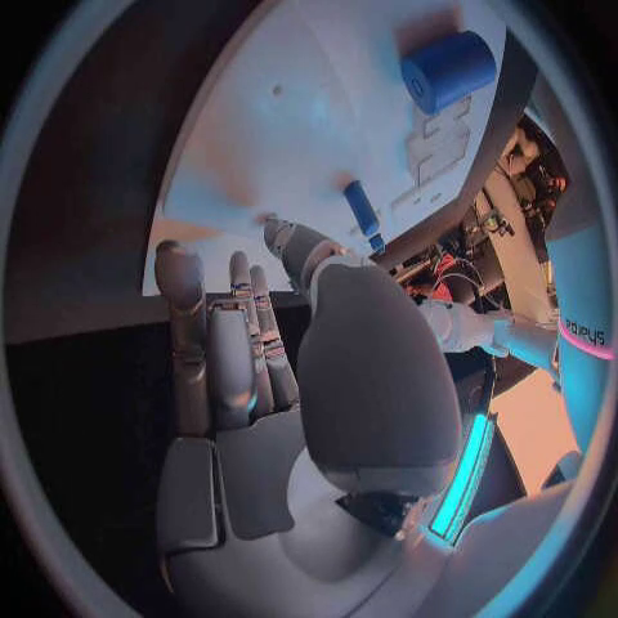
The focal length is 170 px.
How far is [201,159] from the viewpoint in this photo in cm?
6.9

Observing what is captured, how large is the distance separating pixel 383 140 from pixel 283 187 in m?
0.089

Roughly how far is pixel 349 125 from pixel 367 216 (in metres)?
0.057

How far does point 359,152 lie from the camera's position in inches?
4.50

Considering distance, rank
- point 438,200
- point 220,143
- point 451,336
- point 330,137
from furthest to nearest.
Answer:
point 451,336, point 438,200, point 330,137, point 220,143

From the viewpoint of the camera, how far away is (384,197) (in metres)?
0.184

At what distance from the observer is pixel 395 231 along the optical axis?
296mm

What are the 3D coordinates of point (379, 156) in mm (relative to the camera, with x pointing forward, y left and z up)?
(123, -66, 108)

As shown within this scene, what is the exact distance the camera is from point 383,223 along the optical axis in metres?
0.243

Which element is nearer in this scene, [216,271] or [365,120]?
[365,120]

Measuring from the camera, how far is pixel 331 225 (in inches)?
7.82

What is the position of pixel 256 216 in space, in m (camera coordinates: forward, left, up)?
(0.129, 0.038, 0.059)

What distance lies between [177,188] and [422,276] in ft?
6.713

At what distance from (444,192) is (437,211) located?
3.80 inches

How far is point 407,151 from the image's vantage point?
12.3 centimetres

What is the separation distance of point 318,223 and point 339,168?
6.3cm

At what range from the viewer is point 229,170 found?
0.276ft

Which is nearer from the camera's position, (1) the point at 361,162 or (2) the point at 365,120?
(2) the point at 365,120

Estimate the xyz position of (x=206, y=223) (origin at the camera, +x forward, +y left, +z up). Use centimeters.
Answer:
(10.6, 7.0, 4.8)

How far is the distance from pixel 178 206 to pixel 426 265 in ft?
6.408

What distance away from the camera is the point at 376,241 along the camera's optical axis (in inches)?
10.08

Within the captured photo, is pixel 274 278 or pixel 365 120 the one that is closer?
pixel 365 120

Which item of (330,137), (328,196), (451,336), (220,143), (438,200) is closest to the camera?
(220,143)
